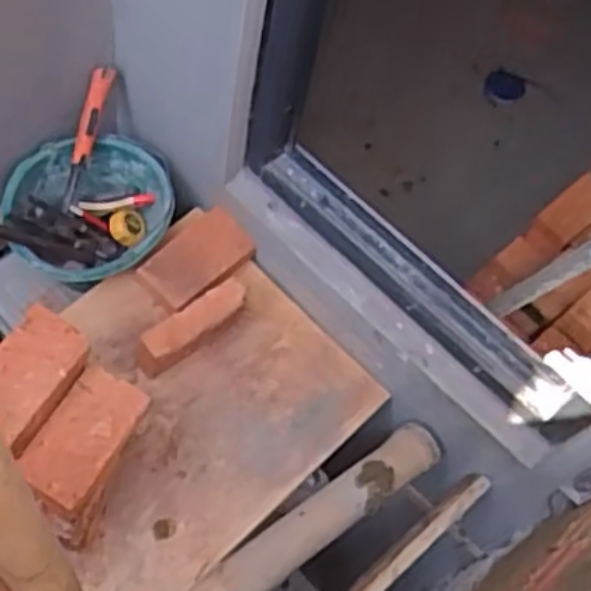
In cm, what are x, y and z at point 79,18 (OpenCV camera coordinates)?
(-30.7, -39.3, 125.7)

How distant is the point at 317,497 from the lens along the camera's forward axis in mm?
1353

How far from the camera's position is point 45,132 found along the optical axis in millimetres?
1436

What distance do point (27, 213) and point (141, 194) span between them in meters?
0.200

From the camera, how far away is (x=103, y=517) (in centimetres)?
126.7

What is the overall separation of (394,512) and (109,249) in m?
0.815

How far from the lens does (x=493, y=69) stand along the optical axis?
111.10 inches

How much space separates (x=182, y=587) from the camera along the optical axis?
124.3 centimetres

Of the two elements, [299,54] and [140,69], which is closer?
[299,54]

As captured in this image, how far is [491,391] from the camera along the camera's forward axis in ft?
4.360

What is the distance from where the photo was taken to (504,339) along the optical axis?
1.354 m

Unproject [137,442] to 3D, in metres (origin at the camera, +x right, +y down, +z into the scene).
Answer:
(-0.240, 0.223, 1.332)

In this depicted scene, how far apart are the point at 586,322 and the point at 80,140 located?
1.148 meters

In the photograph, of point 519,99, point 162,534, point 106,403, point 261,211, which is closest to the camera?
point 106,403

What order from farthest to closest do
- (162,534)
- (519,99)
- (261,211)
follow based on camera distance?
(519,99) > (261,211) > (162,534)

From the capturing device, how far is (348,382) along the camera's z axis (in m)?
1.462

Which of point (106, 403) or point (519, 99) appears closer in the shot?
point (106, 403)

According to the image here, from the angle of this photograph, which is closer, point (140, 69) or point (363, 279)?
point (363, 279)

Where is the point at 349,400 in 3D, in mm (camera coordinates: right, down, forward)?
(85, 169, 1452)

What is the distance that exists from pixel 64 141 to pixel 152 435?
51.0cm

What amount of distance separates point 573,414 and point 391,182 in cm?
147.8

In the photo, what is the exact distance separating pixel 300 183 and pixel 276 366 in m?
0.296

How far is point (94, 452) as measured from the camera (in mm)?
1112
